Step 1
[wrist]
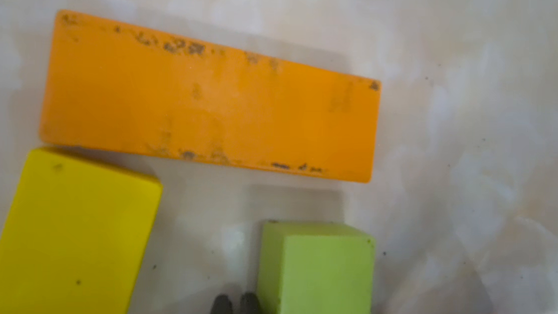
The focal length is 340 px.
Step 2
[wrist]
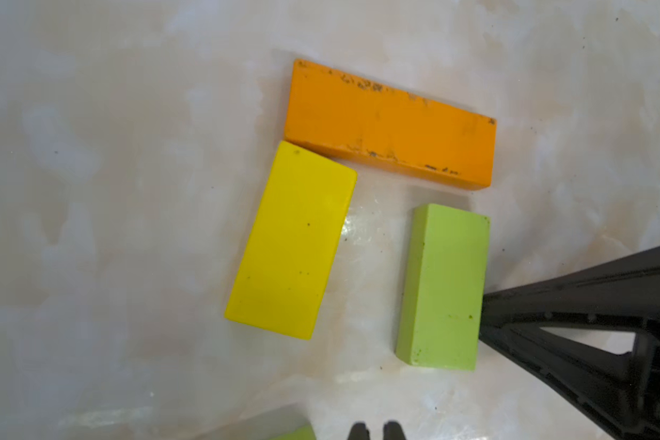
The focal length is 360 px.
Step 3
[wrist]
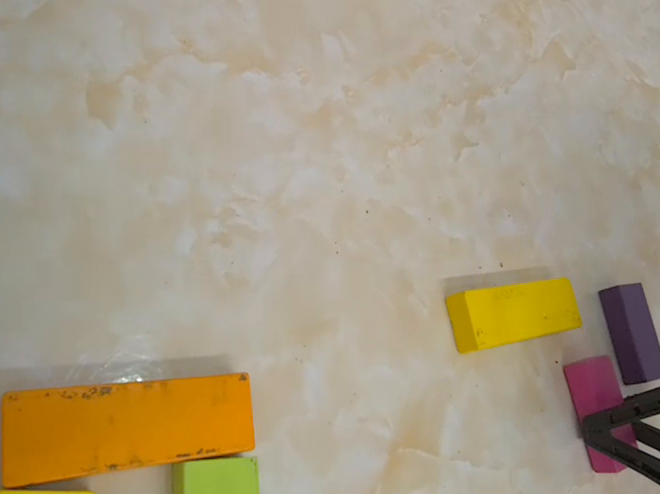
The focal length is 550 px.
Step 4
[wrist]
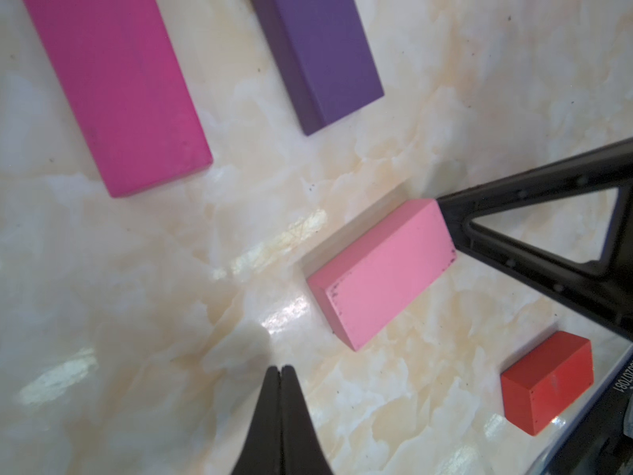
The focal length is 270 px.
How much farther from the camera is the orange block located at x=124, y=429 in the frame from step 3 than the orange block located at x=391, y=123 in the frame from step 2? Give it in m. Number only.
0.056

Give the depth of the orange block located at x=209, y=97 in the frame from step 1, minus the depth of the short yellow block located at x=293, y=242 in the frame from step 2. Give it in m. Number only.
-0.042

